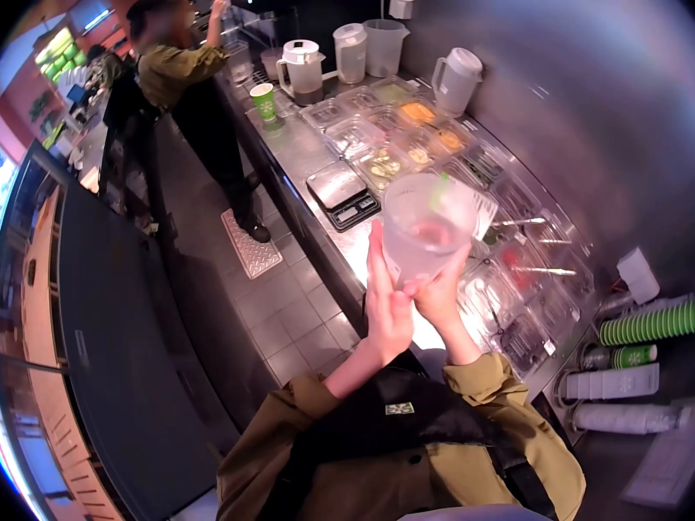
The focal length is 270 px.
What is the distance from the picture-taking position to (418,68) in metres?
1.022

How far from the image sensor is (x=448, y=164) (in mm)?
829

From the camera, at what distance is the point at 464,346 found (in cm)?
32.2

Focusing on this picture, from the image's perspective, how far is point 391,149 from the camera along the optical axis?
0.849 metres

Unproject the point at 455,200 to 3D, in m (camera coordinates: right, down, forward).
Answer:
(0.109, -0.062, 0.254)

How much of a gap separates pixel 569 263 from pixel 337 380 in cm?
85.9

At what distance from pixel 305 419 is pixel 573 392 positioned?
761 mm

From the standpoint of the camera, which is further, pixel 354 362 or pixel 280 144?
pixel 280 144

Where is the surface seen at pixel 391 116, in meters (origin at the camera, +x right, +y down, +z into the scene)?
(0.162, -0.553, 0.918)

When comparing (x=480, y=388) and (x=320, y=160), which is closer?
(x=480, y=388)

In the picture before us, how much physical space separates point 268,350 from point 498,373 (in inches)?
51.54

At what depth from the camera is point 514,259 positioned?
70.9cm

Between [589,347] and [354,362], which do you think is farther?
[589,347]

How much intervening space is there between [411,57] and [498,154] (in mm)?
677

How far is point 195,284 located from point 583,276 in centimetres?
195.8

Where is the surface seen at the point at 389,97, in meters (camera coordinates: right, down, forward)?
(0.175, -0.703, 0.995)

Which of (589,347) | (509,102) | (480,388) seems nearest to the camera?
(480,388)

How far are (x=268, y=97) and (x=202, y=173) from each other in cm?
136.0

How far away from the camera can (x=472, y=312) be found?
0.660 metres

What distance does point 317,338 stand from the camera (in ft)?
4.607

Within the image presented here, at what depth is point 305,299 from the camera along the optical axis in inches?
58.80

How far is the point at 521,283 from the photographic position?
0.671 metres

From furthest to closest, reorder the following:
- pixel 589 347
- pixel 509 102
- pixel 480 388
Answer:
1. pixel 509 102
2. pixel 589 347
3. pixel 480 388
